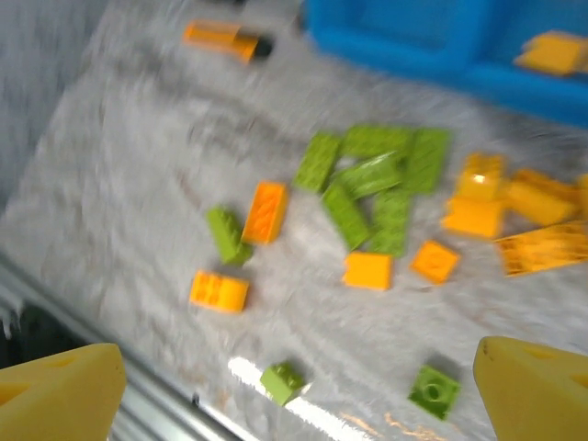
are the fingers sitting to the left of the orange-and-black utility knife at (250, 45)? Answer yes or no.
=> No
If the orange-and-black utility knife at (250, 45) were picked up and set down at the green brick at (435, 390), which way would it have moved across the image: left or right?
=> Right
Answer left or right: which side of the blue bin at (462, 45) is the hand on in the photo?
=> Left
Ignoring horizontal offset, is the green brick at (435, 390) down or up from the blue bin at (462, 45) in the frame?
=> Down
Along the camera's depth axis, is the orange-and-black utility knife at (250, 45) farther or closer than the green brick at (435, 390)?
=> Farther
